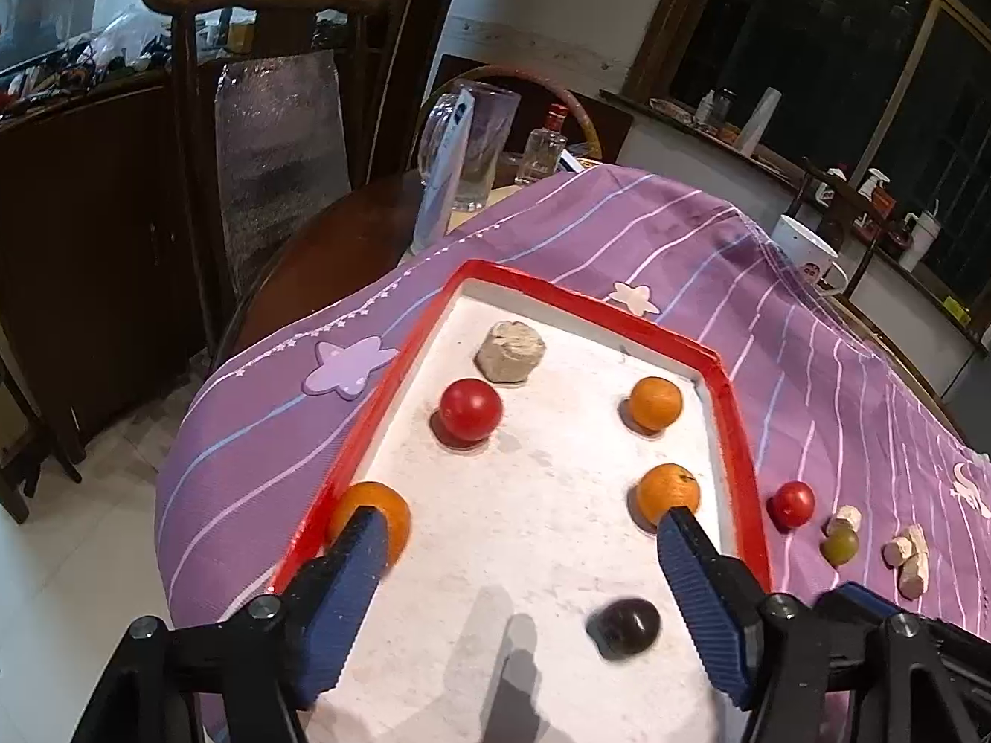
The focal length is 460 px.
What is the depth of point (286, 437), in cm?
22.7
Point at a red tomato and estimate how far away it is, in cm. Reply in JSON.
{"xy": [470, 405], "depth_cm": 21.9}
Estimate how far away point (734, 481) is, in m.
0.25
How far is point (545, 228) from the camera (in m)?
0.43
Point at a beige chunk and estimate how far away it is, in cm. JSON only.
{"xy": [511, 352], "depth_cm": 25.6}
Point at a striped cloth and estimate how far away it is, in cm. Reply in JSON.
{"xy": [829, 416], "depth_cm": 38.2}
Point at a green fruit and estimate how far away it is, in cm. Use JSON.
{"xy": [842, 543], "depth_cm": 24.0}
